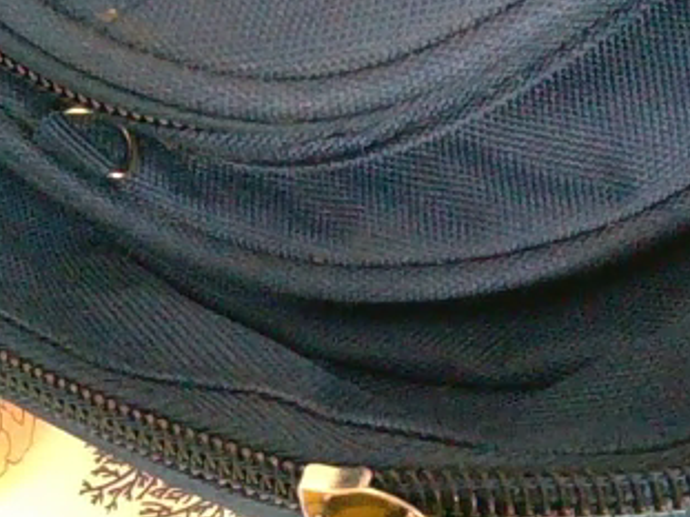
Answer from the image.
What is the depth value of the spot at (591, 498) (centimeters)? Approx. 7.8cm.
please estimate depth for the spot at (27, 389)
I need it in centimeters. Approx. 10.7cm.
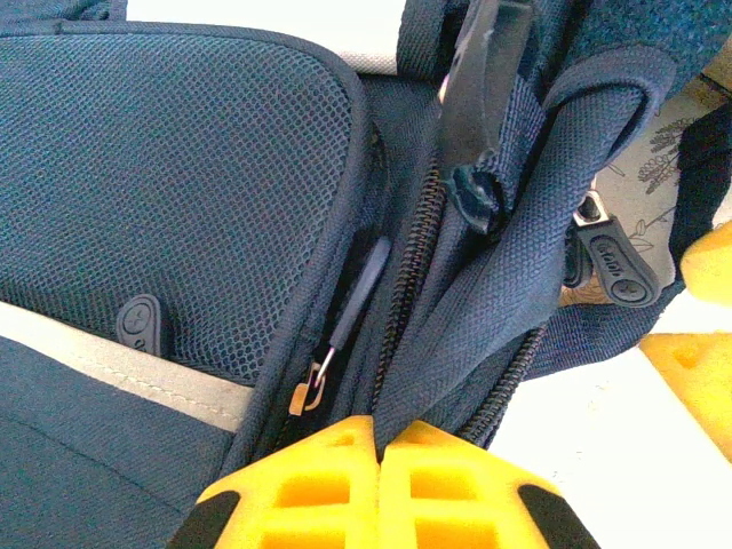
What is the depth value of the spot at (520, 178) (centimeters)? Approx. 8.0cm.
please estimate depth for the spot at (580, 444)
I need it in centimeters. Approx. 15.9cm.
